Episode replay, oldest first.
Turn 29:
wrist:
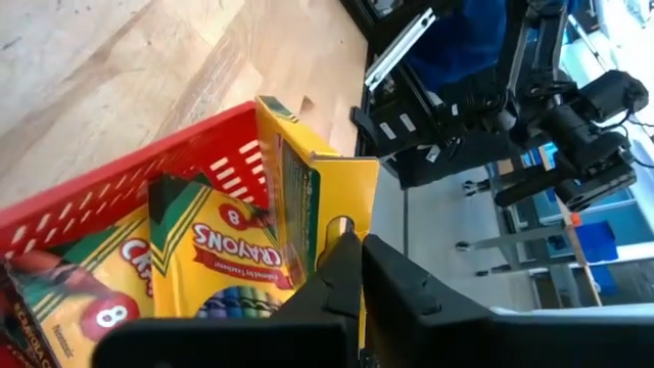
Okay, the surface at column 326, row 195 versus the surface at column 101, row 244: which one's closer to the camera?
the surface at column 326, row 195
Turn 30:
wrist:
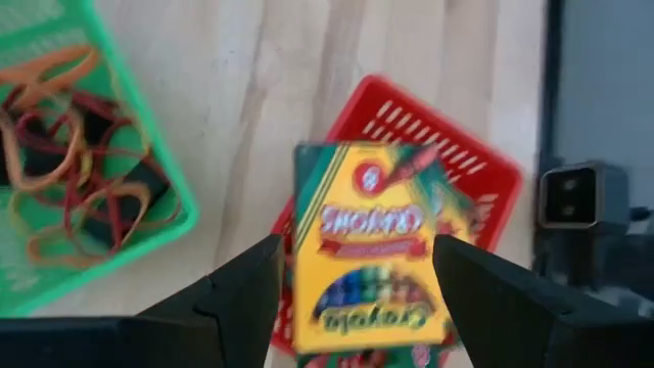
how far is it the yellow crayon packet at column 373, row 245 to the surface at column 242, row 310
100 millimetres
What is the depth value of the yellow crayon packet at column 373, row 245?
161 millimetres
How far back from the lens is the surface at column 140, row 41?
223 millimetres
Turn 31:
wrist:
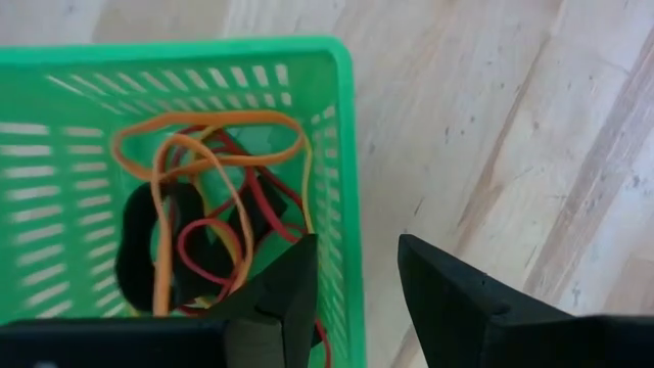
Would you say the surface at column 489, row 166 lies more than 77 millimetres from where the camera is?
yes
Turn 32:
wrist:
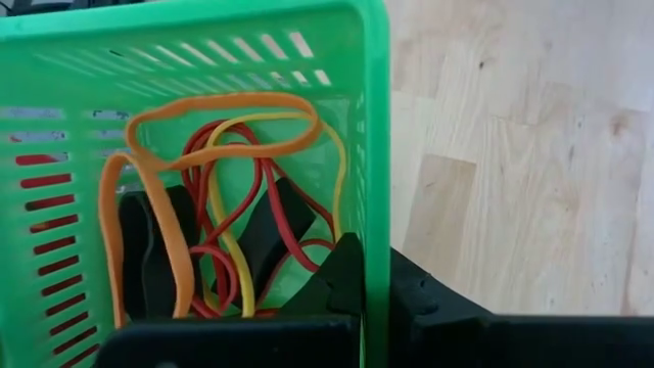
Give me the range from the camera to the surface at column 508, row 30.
310 millimetres
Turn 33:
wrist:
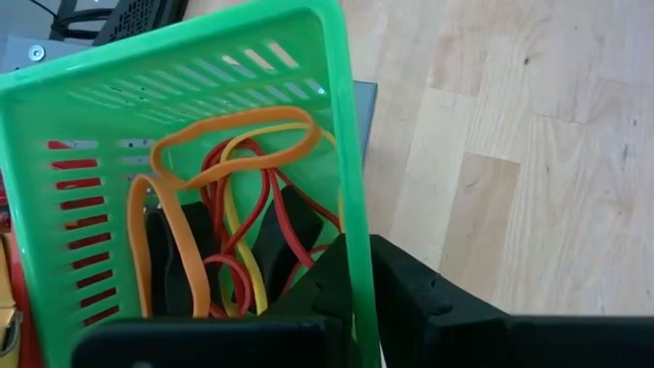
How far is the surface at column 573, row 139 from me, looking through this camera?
282 millimetres
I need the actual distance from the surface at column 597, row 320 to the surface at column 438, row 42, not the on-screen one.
318 millimetres
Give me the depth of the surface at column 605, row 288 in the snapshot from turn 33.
266 millimetres
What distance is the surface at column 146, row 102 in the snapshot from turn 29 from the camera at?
194 millimetres
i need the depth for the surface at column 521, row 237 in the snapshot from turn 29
3317 millimetres
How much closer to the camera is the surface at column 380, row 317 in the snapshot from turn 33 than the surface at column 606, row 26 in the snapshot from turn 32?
217 millimetres
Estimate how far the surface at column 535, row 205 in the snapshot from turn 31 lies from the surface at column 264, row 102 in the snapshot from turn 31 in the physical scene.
141 millimetres
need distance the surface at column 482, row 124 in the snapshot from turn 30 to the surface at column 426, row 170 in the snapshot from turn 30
123 millimetres
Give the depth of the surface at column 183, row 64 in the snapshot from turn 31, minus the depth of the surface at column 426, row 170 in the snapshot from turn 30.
-73 millimetres
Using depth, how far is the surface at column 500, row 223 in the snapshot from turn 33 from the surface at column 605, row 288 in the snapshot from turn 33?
95 millimetres
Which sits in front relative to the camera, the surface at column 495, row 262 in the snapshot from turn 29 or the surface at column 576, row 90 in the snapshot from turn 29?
the surface at column 576, row 90 in the snapshot from turn 29
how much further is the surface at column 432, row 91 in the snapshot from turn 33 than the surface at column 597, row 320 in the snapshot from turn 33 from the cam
267 millimetres
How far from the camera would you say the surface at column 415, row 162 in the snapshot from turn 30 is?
168 millimetres
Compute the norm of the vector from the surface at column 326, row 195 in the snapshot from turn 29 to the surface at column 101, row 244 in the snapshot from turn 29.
102 millimetres
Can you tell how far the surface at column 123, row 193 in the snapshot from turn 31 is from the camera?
151 millimetres
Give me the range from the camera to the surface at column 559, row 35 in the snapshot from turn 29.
594 millimetres
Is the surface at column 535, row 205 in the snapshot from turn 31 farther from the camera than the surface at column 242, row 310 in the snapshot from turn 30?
yes
